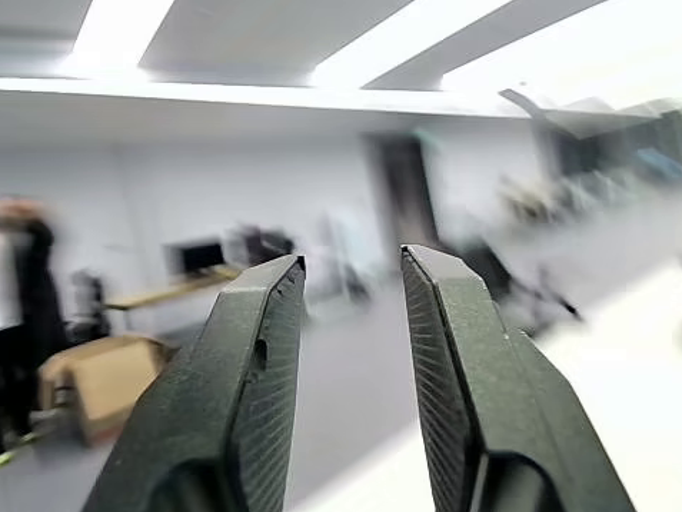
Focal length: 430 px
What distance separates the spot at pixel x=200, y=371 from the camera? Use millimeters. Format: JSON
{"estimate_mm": 62}
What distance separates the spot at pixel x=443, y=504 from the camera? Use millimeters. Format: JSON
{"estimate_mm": 68}
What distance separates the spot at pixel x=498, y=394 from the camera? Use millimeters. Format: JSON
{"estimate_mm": 59}
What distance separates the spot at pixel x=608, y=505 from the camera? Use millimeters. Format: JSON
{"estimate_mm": 49}
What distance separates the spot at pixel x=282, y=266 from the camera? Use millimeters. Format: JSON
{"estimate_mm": 89}
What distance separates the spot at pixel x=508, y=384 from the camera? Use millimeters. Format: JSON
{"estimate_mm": 61}
